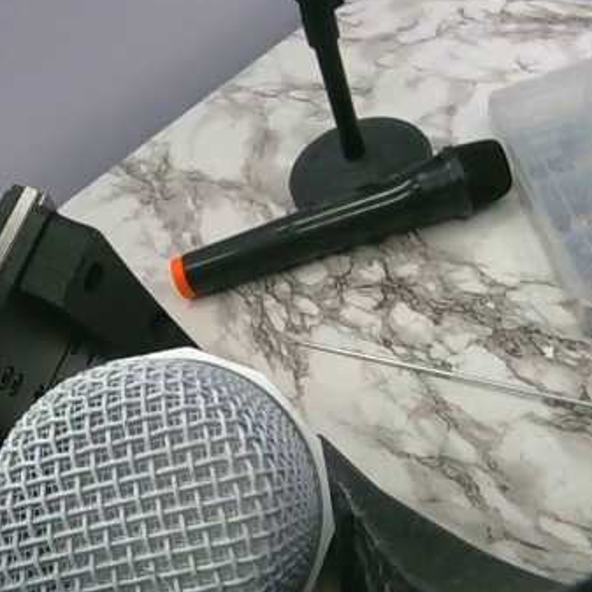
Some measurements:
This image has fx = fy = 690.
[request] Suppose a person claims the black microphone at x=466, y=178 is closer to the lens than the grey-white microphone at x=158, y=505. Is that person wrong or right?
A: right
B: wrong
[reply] B: wrong
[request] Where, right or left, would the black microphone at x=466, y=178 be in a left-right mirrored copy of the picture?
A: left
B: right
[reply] A: left
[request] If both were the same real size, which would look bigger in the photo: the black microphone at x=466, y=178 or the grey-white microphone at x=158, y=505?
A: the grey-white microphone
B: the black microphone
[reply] A: the grey-white microphone
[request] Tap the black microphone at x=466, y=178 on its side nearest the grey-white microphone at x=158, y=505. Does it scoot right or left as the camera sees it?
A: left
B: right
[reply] B: right
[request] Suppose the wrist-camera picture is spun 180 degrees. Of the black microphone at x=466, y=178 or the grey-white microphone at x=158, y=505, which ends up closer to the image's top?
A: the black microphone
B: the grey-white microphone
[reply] B: the grey-white microphone
